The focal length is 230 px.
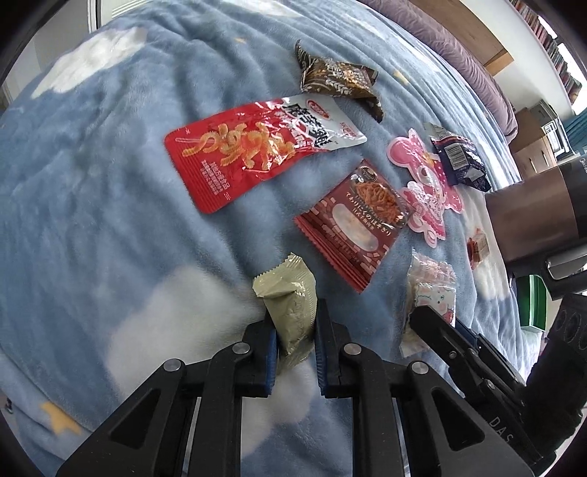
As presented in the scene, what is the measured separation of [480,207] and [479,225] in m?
0.030

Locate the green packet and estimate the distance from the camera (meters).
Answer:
[293, 308], 0.093 meters

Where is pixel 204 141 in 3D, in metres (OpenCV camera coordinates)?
(-0.055, -0.065, 0.118)

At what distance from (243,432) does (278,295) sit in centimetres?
8.4

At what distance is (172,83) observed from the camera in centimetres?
11.9

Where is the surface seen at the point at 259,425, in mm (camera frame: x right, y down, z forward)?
(-20, 99, 96)

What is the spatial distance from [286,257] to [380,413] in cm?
9.0

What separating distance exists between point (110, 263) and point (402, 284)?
0.590 feet

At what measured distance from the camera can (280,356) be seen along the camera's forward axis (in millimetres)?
100

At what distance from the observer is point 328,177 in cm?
14.2

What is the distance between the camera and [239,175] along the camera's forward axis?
0.120 meters

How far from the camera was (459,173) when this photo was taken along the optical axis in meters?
0.187

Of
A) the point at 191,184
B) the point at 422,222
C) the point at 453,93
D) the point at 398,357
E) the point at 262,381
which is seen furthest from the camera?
the point at 453,93

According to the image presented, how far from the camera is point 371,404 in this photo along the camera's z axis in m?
0.051

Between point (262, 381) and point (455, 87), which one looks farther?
point (455, 87)

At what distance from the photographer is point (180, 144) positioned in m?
0.113

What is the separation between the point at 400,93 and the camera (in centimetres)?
20.6

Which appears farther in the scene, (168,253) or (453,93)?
(453,93)
